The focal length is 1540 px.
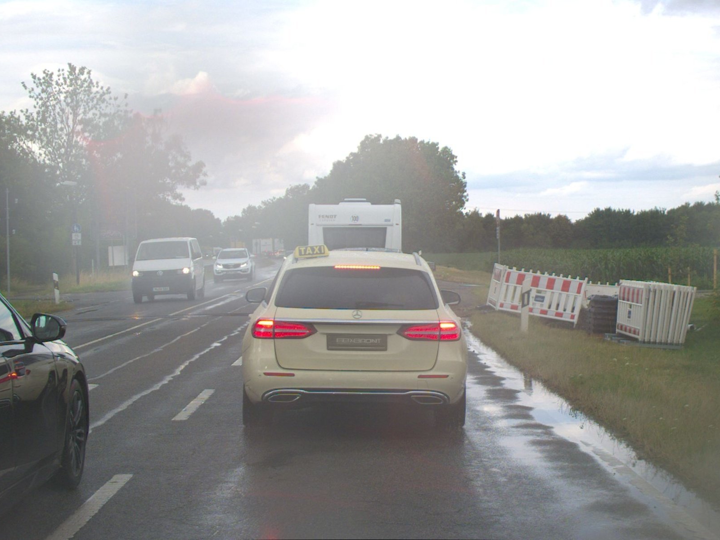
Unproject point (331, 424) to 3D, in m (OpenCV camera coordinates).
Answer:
(-0.21, 1.17, 11.78)

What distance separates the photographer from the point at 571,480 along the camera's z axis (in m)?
9.87

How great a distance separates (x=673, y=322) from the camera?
88.2 feet

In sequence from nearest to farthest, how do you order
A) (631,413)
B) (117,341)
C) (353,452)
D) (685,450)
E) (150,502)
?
1. (150,502)
2. (685,450)
3. (353,452)
4. (631,413)
5. (117,341)

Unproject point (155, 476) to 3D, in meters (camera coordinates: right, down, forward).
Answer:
(-1.36, 1.36, 10.22)

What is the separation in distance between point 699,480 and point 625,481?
0.48 metres

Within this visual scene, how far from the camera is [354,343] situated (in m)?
11.7

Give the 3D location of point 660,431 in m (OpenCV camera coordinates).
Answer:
(2.28, 1.22, 11.71)

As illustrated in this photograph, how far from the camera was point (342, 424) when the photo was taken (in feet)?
38.7

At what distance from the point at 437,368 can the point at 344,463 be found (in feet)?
3.61

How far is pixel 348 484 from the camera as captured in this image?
387 inches

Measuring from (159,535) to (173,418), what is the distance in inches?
220

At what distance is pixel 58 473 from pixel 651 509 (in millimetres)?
3463

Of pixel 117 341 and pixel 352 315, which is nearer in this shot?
pixel 352 315

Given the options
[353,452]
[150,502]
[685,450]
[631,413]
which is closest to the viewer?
[150,502]

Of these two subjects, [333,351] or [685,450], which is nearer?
[685,450]

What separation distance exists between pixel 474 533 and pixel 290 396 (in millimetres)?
3713

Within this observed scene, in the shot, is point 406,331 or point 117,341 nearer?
point 406,331

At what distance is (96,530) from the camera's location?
8.29 m

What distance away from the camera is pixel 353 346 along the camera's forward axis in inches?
457

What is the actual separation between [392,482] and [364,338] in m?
2.02

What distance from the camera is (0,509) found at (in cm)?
733

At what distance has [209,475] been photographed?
1019 centimetres
